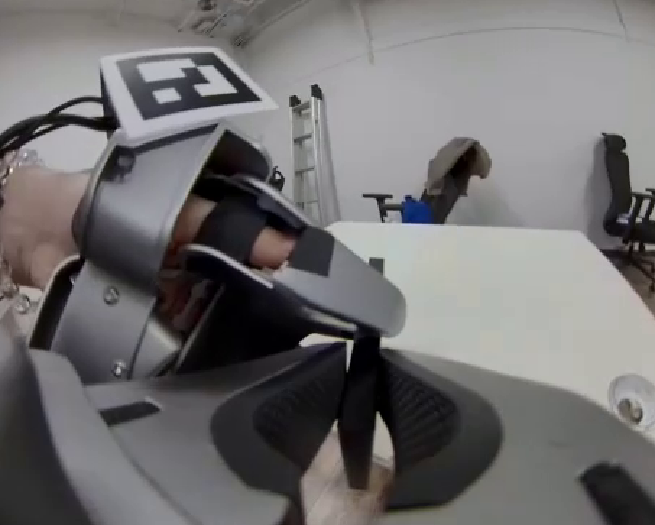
pixel (334,73) depth: 1.8 m
pixel (538,240) to pixel (330,31) straight line: 2.8 m
camera depth of pixel (480,67): 1.1 m
pixel (330,31) range from camera: 1.6 m
depth at pixel (453,197): 1.2 m
camera range to pixel (493,184): 1.6 m
